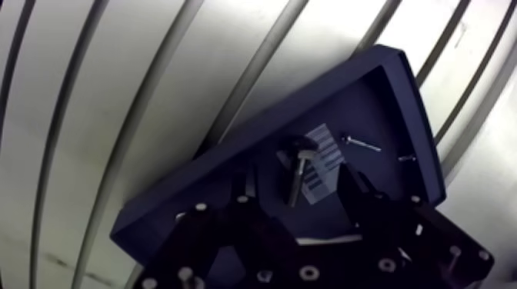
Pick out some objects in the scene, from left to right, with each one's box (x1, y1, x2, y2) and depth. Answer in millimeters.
- dark blue tray: [112, 46, 445, 264], 172 mm
- silver screw: [342, 135, 382, 152], 176 mm

